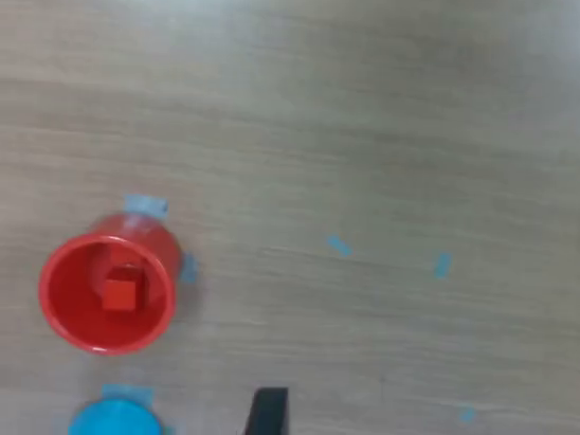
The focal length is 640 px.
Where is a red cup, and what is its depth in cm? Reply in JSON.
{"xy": [107, 282], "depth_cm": 52.1}
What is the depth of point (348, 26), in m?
0.497
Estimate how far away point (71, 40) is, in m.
0.487
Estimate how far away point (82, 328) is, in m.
0.489
